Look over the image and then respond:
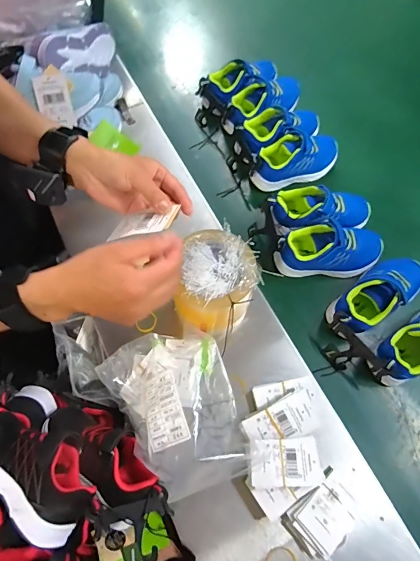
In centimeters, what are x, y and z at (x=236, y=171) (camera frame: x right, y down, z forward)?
(5.0, -20.3, 68.9)

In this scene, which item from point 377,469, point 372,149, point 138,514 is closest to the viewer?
point 138,514

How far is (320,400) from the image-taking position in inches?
18.78

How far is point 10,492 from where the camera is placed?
36.5 cm

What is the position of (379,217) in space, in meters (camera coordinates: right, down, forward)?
(0.343, -0.127, 0.746)

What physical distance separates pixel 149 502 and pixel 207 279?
0.254 metres

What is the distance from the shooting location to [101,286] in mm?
316

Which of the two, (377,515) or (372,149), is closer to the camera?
(377,515)

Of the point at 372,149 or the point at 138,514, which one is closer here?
the point at 138,514

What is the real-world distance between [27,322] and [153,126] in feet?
1.610

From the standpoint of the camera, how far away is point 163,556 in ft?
1.366

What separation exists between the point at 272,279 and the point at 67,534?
1.349 feet

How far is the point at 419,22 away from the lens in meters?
0.874

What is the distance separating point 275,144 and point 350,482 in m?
0.522

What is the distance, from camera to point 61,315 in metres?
0.338

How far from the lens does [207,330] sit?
51.2 cm

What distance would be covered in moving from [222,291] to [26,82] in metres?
0.430

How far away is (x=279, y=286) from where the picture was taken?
578 millimetres

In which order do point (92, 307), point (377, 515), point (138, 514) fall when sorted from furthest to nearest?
point (377, 515)
point (138, 514)
point (92, 307)

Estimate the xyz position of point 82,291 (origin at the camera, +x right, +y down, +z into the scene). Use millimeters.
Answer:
(-111, 10, 318)

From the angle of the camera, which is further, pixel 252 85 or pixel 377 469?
pixel 252 85

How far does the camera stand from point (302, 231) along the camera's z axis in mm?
570

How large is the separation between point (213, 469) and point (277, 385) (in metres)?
0.129
